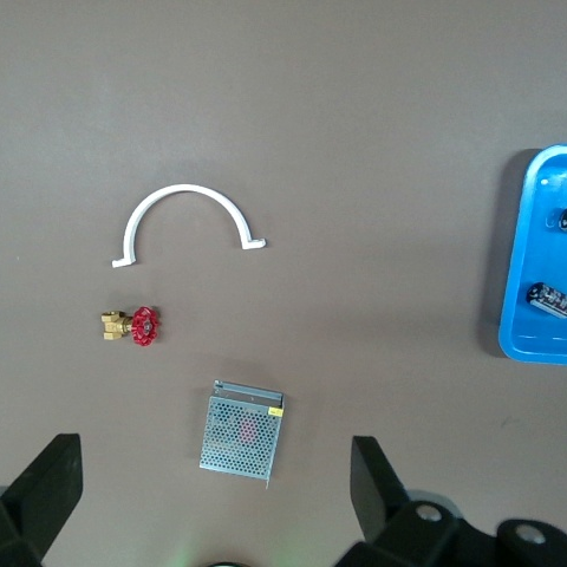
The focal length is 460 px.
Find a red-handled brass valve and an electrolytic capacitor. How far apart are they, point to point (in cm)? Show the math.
Red-handled brass valve: pixel (142, 325), depth ≈ 59.2 cm
Electrolytic capacitor: pixel (546, 298), depth ≈ 55.5 cm
Gap across the image ≈ 50.2 cm
Depth gap = 59.2 - 55.5 = 3.7 cm
Total distance = √(gap across the image² + depth gap²) = √(50.2² + 3.7²) = 50.3 cm
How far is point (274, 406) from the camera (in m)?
0.606
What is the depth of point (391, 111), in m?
0.551
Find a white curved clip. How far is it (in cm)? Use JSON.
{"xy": [129, 254], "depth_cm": 59.2}
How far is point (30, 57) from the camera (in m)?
0.572
